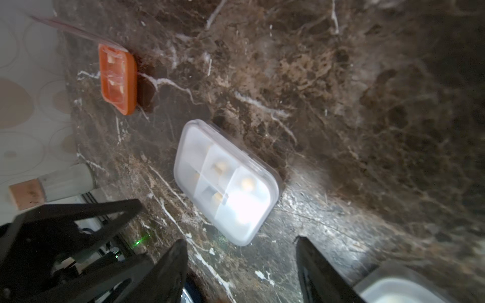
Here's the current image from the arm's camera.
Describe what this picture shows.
A black gripper is over a dark brown, marble-patterned surface with a translucent white compartment box near the middle and a small orange-red box farther off.
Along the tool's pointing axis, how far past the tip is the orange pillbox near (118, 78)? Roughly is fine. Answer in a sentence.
The forward offset of the orange pillbox near (118, 78) from the gripper's fingertips along the gripper's axis is 6 inches.
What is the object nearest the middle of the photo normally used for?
Holding and sorting small items such as pills.
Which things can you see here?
A translucent white compartment box with small items inside, a small orange-red box, a partly visible whitish object at the bottom right, a pale object with a brownish end at the left, and black gripper parts.
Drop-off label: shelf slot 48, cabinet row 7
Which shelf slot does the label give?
The label gives shelf slot 48.
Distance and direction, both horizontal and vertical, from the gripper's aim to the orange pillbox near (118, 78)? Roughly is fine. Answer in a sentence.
To aim the arm at the orange pillbox near (118, 78), jog it 6 inches left and 3 inches up.
